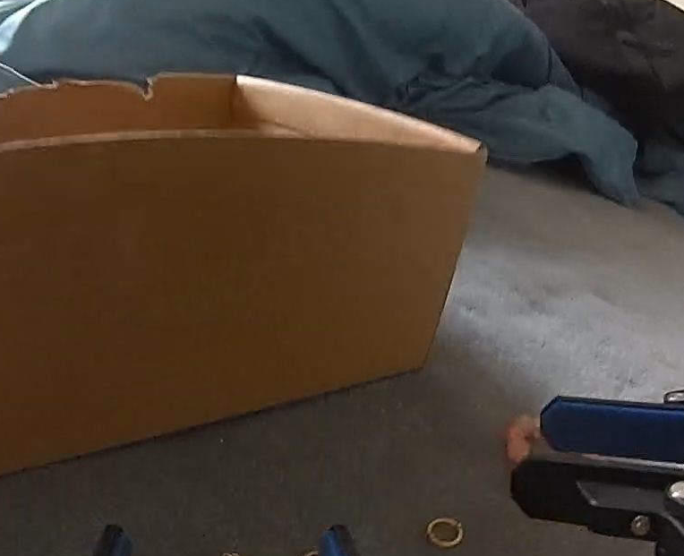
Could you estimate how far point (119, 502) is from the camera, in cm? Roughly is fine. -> 16 cm
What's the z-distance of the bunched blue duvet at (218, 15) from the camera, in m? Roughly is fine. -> 0.49 m
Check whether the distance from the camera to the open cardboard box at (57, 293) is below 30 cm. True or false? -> True
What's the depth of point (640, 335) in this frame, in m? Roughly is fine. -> 0.37 m
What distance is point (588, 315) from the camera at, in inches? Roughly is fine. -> 15 in
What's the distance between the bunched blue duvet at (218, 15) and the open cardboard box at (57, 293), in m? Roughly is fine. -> 0.45 m
